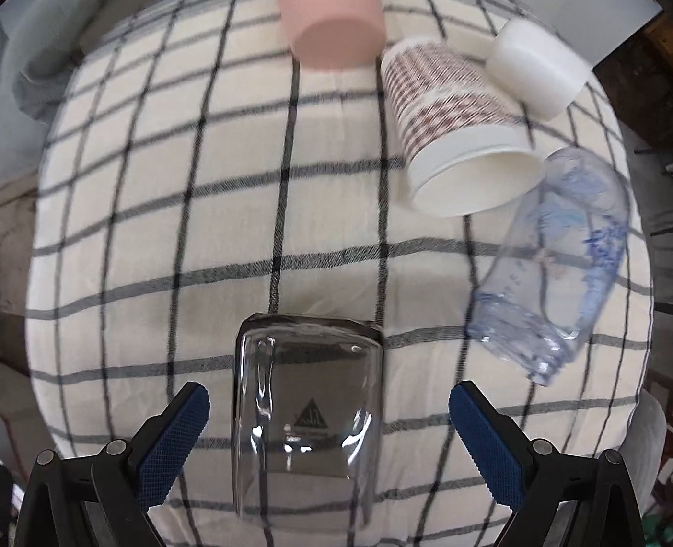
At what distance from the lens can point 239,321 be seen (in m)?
0.15

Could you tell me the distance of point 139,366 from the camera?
0.15m

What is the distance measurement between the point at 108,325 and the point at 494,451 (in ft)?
0.70

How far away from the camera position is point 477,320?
138 millimetres

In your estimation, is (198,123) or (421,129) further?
(198,123)

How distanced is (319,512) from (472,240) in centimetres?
19.5

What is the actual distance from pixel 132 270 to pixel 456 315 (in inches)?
7.77

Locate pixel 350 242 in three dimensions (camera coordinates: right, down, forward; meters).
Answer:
(0.007, -0.016, 0.158)

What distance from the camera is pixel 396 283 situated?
0.515 ft

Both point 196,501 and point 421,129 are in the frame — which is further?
point 196,501

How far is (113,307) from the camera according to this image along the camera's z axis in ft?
0.49

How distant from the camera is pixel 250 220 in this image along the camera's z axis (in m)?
0.16

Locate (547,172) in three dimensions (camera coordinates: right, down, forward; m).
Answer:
(0.112, -0.057, 0.121)

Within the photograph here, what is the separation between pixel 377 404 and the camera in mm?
151

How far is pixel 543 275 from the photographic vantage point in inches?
4.12

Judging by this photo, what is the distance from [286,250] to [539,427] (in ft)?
0.69

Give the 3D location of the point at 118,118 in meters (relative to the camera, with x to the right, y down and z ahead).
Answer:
(-0.167, -0.127, 0.160)

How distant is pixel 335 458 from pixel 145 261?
163 millimetres

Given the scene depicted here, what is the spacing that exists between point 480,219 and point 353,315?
0.10m

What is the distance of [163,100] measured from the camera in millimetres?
162

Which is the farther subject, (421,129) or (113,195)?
(113,195)
